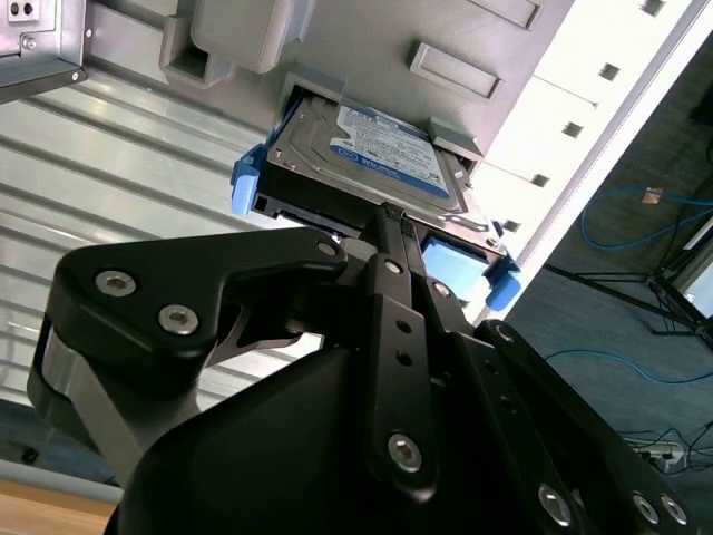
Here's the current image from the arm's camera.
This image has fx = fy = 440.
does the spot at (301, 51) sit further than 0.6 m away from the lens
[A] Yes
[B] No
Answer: B
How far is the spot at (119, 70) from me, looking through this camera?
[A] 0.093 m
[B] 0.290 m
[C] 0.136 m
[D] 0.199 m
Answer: B
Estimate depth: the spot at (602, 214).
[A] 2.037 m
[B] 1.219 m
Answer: B
